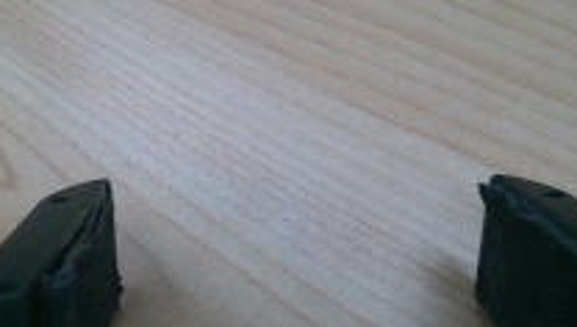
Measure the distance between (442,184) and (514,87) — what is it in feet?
0.105

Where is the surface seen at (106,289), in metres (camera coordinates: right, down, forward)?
(-0.028, 0.019, 0.089)

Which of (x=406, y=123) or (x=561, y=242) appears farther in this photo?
(x=406, y=123)

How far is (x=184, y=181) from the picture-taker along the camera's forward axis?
11.7 cm

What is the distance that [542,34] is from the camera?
14.4 cm

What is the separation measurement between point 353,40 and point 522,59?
0.125 feet

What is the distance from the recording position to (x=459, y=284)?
10.9 centimetres

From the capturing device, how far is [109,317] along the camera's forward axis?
0.323 ft

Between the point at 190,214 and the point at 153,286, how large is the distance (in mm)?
15

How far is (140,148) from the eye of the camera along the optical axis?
121 millimetres

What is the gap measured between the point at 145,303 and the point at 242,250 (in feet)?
0.064

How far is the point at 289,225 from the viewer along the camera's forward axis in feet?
0.371

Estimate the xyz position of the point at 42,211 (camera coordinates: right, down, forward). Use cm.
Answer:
(-3.3, 0.7, 7.9)

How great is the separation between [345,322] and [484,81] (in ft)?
0.211

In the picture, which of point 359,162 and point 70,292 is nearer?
point 70,292

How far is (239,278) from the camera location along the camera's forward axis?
0.107m

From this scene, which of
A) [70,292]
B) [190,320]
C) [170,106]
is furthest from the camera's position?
[170,106]

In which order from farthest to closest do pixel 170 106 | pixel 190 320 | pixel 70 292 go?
1. pixel 170 106
2. pixel 190 320
3. pixel 70 292

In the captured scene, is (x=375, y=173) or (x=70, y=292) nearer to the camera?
(x=70, y=292)

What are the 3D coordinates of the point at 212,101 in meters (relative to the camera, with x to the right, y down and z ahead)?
(-0.016, -0.013, 0.128)

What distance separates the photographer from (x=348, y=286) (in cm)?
10.7

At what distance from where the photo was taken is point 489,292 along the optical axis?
10.4 centimetres

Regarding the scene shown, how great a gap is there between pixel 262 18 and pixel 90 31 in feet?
0.131
